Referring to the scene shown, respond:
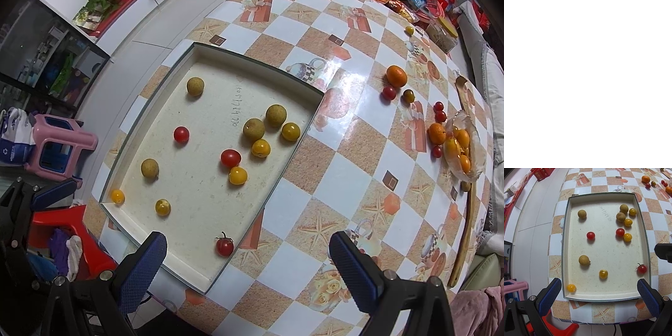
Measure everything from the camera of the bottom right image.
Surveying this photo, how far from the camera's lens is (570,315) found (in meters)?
0.218

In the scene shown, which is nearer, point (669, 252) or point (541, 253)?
point (669, 252)

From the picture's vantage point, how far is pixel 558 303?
230 millimetres

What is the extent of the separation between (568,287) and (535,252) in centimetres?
94.5

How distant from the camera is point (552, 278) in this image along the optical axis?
0.806 feet

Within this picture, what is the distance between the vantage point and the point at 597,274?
0.222 m

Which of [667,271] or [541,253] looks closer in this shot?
[667,271]

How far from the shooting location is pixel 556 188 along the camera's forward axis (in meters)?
1.094

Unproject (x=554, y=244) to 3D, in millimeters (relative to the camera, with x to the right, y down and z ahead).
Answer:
(-100, -24, 262)

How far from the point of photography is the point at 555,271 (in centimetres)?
24.7

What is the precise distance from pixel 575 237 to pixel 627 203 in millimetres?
194

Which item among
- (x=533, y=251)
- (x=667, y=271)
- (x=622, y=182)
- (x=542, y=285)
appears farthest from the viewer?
(x=533, y=251)

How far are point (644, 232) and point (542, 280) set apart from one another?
3.298 feet

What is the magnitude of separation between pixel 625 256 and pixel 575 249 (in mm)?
132

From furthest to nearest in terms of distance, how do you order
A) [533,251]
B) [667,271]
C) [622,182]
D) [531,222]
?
[531,222]
[533,251]
[622,182]
[667,271]

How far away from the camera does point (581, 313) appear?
212 millimetres

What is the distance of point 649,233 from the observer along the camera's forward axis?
21.6 centimetres

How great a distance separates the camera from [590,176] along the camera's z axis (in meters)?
0.301

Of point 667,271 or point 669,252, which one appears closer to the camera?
point 669,252

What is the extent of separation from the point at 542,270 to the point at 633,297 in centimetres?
94.4

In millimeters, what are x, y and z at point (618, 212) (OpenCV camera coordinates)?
(88, -118, 240)

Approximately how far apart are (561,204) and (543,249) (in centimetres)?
77.7

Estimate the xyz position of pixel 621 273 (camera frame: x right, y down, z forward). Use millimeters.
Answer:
(83, 55, 211)
